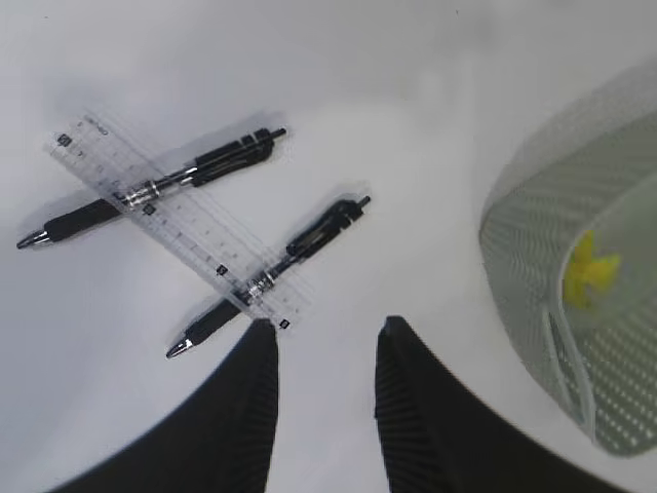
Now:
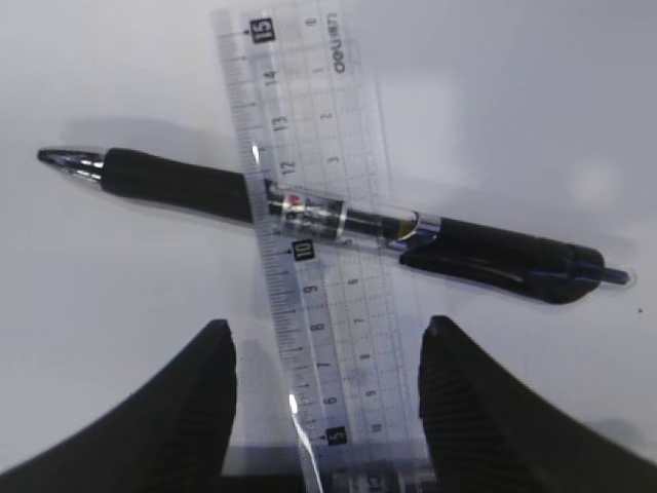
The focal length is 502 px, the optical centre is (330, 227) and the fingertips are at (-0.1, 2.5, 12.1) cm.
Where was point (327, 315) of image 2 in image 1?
[179, 226]
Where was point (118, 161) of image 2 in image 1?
[51, 226]
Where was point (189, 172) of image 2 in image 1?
[81, 210]
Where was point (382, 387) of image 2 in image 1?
[226, 237]
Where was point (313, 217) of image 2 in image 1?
[142, 194]
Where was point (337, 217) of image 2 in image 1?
[151, 188]
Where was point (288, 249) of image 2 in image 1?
[143, 213]
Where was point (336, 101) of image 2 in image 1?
[114, 145]
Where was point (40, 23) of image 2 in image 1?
out of view
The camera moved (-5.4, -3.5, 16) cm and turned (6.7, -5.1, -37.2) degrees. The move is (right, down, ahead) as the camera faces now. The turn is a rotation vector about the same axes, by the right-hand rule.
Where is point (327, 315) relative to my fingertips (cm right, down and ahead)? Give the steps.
In image 1: (179, 226)
Lens distortion: small
Corrected for the turn = (179, 226) rotated by (-6.7, 5.1, 37.2) degrees = (236, 205)
Disparity in y = 205 - 315 = -110 px
Pixels from centre = 205 - 227 = -22 px
Depth = (focal length * move down - pixels from centre * move ahead) / disparity = (502 * (-3.5) - (-22) * 16) / (-110) = (-1757 - (-352)) / (-110) = -1405 / (-110) = 12.8 cm
Right of the camera = (x - centre x) * depth / focal length = (327 - 330) * 12.8 / 502 = -0.1 cm
Down from the camera = (y - centre y) * depth / focal length = (315 - 227) * 12.8 / 502 = 2.2 cm
Offset = (right, down, depth) - fingertips = (-0.1, 2.2, 12.8) - (-0.1, 2.5, 12.1) = (0.0, -0.3, 0.7) cm
Between the fingers? maybe
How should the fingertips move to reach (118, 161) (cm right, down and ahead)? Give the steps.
In image 1: (51, 226)
Lens distortion: small, but the point shifts too little to triangulate reliably
Depth by eye: about 11.6 cm
Right of the camera = (x - centre x) * depth / focal length = (118 - 330) * 11.6 / 502 = -4.9 cm
Down from the camera = (y - centre y) * depth / focal length = (161 - 227) * 11.6 / 502 = -1.5 cm
Offset = (right, down, depth) - fingertips = (-4.9, -1.5, 11.6) - (-0.1, 2.5, 12.1) = (-4.8, -4.0, -0.5) cm
Between the fingers? no
